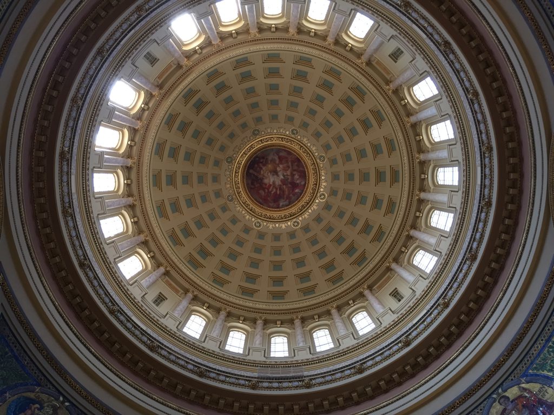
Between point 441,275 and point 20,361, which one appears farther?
point 441,275

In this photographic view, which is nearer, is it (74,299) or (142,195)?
(74,299)

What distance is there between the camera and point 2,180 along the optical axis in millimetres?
13859

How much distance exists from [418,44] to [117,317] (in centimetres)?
1979

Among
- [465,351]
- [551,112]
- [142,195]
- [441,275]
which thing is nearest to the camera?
[551,112]

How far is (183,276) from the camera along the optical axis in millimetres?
28875

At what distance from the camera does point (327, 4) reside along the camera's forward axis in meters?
22.0

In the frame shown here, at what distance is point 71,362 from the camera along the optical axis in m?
15.7

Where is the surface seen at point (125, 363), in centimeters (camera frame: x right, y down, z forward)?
(-721, 744, 1795)

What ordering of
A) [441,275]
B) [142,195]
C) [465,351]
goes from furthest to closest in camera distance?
[142,195] > [441,275] > [465,351]

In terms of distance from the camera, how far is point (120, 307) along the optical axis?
1908 cm

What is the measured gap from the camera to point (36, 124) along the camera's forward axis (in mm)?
15430

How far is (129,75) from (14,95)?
8.17 m

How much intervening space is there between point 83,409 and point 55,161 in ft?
34.4

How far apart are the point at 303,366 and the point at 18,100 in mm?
17791

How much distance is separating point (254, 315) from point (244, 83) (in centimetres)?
1795

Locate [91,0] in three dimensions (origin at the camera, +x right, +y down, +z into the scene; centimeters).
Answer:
(-719, -803, 1456)

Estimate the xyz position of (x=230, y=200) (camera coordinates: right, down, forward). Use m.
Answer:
(-4.18, -0.65, 33.59)

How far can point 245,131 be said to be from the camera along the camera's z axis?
3294cm

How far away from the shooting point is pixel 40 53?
13.8 m

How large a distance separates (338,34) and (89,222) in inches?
719

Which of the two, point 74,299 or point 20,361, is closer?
point 20,361

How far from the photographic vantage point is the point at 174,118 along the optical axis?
2839 centimetres
